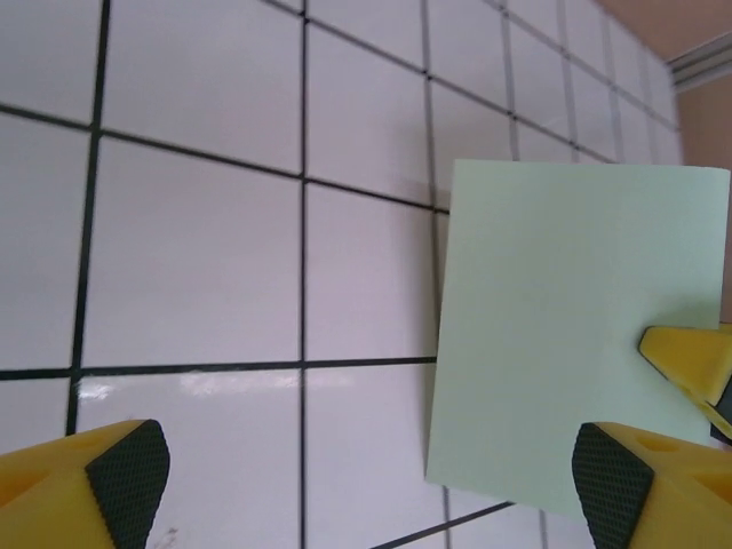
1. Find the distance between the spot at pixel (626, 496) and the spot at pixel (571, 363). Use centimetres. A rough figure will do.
~18 cm
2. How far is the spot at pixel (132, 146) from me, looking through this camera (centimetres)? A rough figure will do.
~20 cm
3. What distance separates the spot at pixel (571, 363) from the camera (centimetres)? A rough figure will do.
~24 cm
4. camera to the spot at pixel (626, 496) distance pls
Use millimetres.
~76 mm
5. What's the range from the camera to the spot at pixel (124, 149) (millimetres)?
~195 mm
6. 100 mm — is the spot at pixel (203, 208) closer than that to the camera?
no
